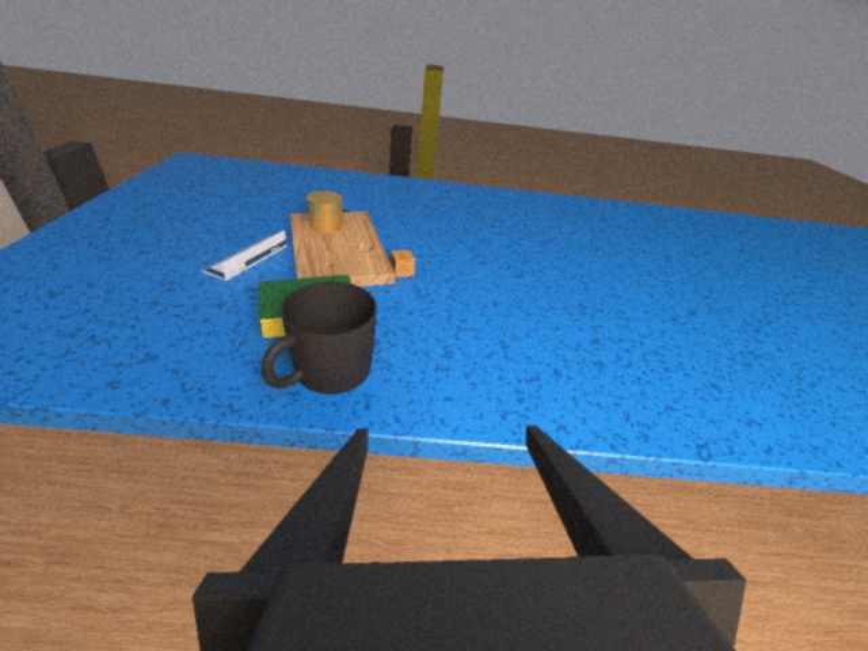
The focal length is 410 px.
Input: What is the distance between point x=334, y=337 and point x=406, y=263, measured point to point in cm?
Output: 24.7 cm
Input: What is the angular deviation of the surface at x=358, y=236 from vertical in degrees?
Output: 90 deg
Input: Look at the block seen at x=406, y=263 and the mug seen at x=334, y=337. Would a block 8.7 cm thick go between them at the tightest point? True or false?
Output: true
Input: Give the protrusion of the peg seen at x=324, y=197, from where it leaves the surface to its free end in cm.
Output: 4.6 cm
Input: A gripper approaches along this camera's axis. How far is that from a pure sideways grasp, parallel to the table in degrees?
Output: 38 deg
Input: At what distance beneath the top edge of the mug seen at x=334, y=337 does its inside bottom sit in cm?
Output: 7.6 cm
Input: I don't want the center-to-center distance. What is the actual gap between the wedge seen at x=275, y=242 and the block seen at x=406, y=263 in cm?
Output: 16.4 cm
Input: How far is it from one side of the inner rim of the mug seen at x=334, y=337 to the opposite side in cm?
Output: 8.4 cm
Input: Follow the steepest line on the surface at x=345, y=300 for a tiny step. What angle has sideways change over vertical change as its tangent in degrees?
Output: 2 deg
